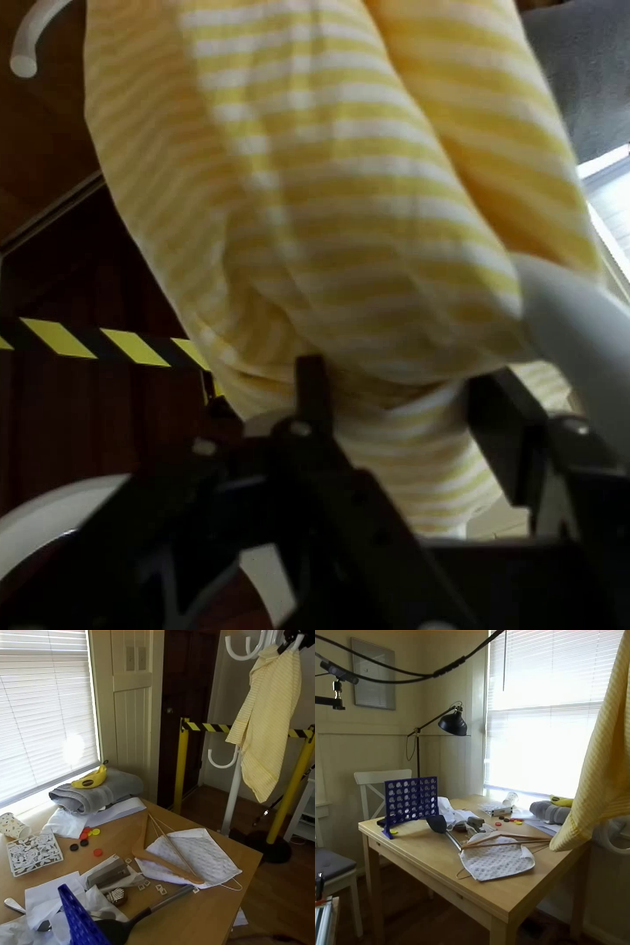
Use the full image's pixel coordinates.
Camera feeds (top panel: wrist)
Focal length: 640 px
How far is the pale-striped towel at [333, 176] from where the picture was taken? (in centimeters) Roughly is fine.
13 centimeters
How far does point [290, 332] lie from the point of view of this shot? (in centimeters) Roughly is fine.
16 centimeters
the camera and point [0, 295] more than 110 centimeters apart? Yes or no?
yes
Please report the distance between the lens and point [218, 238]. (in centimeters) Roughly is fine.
16 centimeters
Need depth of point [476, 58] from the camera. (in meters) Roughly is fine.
0.14 meters
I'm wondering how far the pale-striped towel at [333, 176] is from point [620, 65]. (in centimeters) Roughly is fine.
86 centimeters
